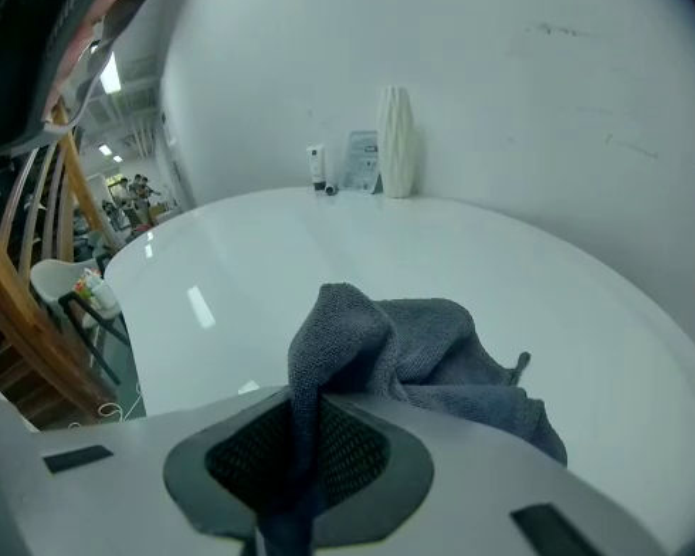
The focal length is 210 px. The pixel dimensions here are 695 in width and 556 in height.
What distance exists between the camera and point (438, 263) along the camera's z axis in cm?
23.6

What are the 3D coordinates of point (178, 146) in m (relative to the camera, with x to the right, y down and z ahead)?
(-2.032, -1.693, 1.908)

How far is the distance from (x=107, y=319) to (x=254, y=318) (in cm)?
106.5

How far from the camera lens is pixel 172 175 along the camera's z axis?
2736 mm

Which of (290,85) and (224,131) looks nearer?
(290,85)

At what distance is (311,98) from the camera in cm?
51.0

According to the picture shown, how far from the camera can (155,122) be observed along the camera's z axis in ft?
7.974

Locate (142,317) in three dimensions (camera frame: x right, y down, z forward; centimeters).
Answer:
(-22.7, 4.4, 17.1)

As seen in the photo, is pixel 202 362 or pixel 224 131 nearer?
pixel 202 362

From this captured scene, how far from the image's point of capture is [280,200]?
0.519 meters

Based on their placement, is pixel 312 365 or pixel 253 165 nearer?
pixel 312 365

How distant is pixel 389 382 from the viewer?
107 mm

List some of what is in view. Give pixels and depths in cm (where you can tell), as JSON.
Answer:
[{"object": "table", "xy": [278, 251], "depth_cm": 27.9}, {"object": "cloth", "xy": [420, 351]}]

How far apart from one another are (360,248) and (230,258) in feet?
0.598

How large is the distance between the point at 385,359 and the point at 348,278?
0.396ft

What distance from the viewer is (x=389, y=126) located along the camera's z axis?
35.5 centimetres

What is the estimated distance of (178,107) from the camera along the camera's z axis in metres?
1.383

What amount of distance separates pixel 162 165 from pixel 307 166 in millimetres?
4210
